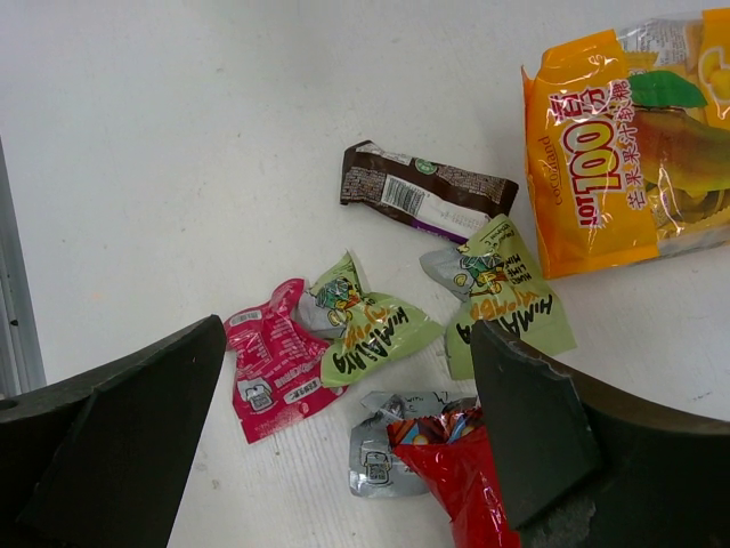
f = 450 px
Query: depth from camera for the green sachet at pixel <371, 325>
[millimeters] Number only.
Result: 303
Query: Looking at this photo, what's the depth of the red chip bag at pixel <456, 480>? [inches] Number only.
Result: 9
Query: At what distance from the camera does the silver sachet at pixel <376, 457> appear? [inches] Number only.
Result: 12
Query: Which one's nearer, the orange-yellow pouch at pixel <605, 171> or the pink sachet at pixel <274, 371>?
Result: orange-yellow pouch
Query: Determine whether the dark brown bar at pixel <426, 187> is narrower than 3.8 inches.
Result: yes
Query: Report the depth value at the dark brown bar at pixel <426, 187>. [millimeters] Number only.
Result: 317
